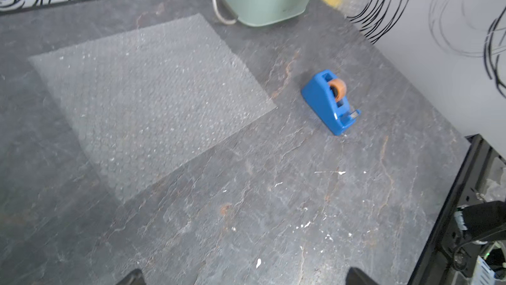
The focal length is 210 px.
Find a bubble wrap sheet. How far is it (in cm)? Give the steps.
Position in the image: (155, 91)
Endpoints: (75, 131), (221, 39)
Span in pixels = √((221 - 75)² + (131 - 39)²) = 173 px
Real span ≈ 30.1 cm
Distance = focal length · real span / span in pixels = 210 · 30.1 / 173 = 36.5 cm
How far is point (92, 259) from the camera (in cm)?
24.2
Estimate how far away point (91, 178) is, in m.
0.27
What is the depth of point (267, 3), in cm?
43.0
